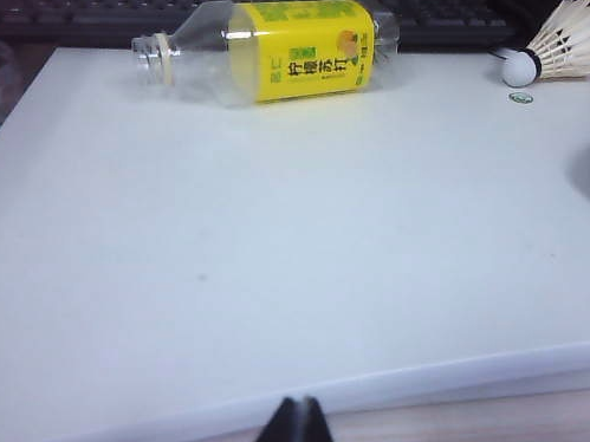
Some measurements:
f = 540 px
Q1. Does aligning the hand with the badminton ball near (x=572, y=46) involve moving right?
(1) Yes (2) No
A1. (1) Yes

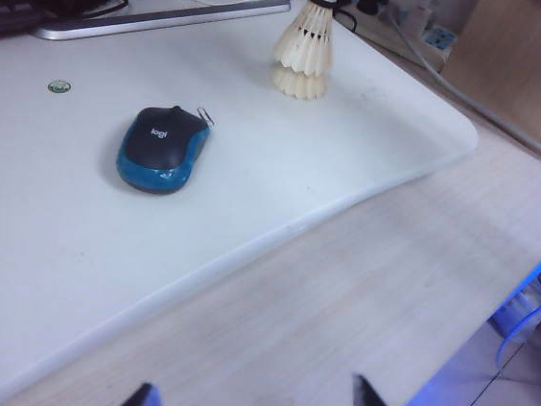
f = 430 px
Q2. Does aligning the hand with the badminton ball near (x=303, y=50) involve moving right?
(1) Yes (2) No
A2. (1) Yes

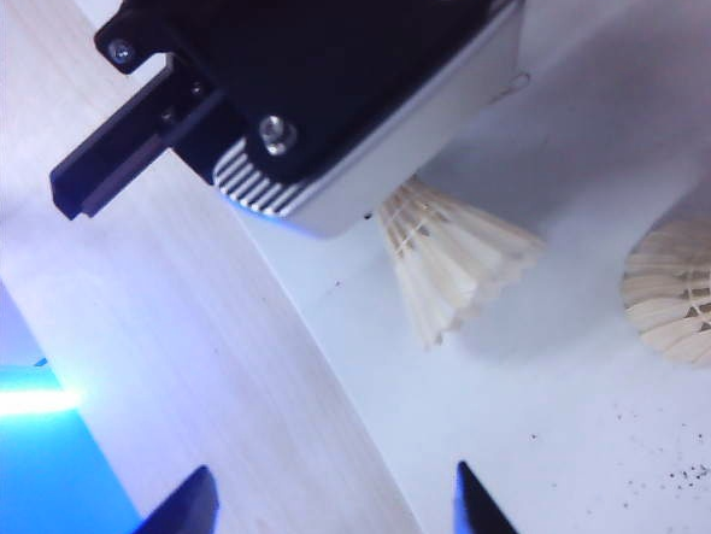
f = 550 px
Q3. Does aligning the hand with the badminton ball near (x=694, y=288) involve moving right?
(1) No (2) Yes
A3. (2) Yes

